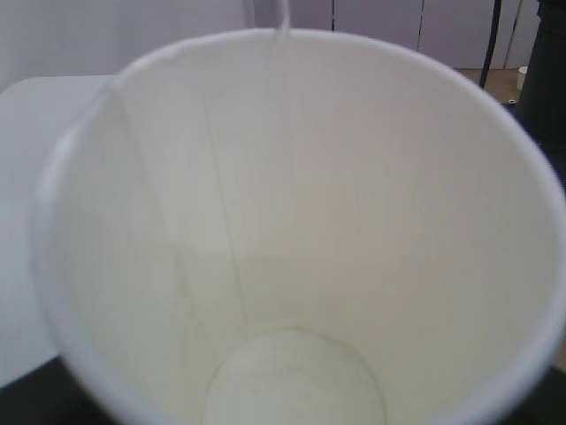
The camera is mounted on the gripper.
Compute the depth of the spot at column 557, row 52 in camera coordinates.
=> about 315 millimetres
Estimate depth: the spot at column 81, row 89.
=> about 600 millimetres
How far is the spot at column 83, row 13 from where the picture was taken?
=> about 713 millimetres
the camera and the spot at column 49, row 75 less than 300 millimetres apart? True or false?
=> false
the depth at the spot at column 544, row 91?
=> about 340 millimetres
Where along the depth axis is the spot at column 28, row 335, counting from the camera?
=> about 301 millimetres
Camera distance of the spot at column 501, row 69?
=> about 1729 millimetres
